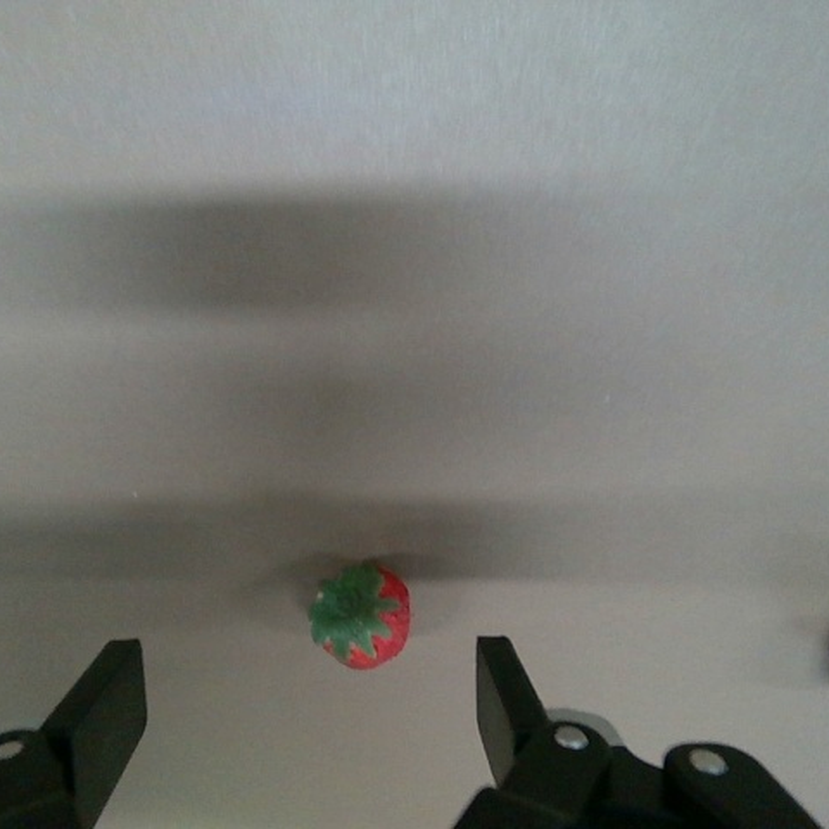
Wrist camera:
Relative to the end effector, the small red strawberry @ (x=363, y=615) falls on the right.
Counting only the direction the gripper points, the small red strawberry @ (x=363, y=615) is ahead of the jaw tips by 0.04 m.
